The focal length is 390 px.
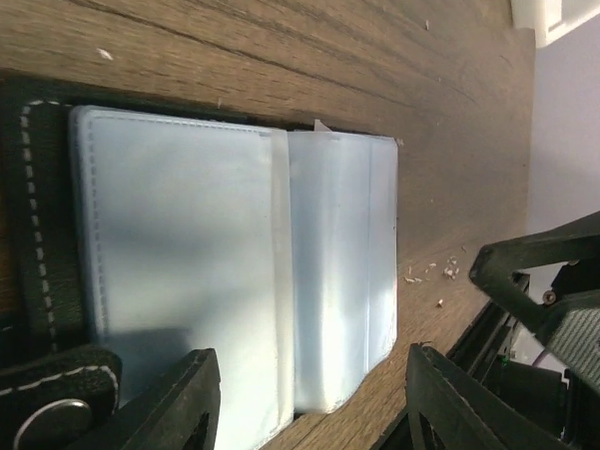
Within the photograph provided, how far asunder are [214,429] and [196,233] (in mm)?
46

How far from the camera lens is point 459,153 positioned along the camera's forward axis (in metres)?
0.290

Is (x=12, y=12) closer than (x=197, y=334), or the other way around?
(x=12, y=12)

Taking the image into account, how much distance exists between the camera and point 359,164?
14.8cm

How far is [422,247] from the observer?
9.48 inches

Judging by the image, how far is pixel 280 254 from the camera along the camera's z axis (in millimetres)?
116

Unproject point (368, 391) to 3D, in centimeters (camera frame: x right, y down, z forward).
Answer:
(3.5, 8.4, 19.4)

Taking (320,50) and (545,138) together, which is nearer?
(320,50)

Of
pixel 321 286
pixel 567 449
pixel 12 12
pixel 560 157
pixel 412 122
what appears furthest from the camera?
pixel 560 157

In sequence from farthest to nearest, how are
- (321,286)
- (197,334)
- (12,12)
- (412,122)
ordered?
(412,122) → (321,286) → (197,334) → (12,12)

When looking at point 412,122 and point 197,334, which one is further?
point 412,122

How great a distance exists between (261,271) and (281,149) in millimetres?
36

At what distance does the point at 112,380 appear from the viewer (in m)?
0.069

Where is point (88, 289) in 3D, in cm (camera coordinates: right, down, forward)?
(-4.2, 1.3, 7.7)

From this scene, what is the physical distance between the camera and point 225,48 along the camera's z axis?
108 millimetres

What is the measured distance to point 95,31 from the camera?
81mm

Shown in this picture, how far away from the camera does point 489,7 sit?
33.4 centimetres

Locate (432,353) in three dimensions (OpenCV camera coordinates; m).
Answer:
(0.029, 0.028, 0.084)

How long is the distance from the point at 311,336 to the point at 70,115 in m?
0.094

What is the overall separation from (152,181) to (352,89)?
0.107 meters

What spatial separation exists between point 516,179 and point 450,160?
0.277 m

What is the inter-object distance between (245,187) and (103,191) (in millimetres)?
37

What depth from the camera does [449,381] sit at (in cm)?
7.0
